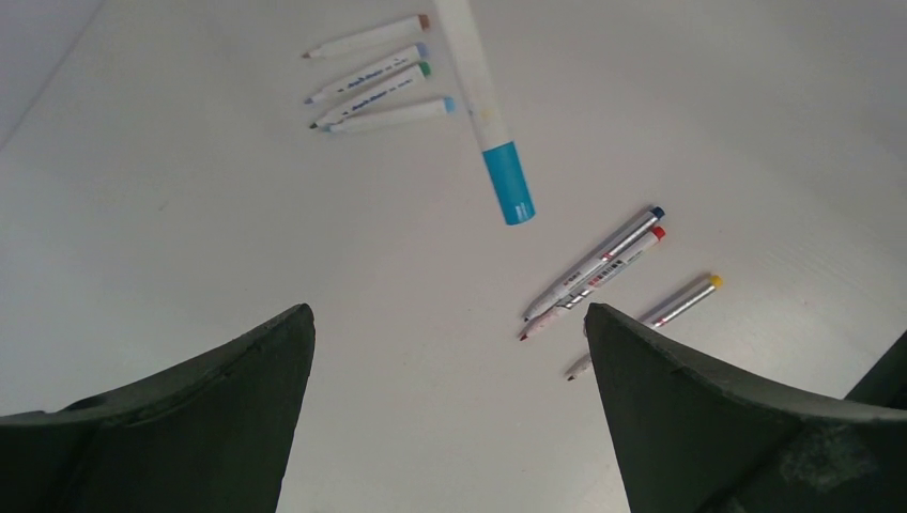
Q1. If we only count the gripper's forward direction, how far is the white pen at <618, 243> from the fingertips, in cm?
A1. 14.8 centimetres along the approach axis.

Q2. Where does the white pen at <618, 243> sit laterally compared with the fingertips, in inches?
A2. Roughly 4.9 inches right for the white pen at <618, 243>.

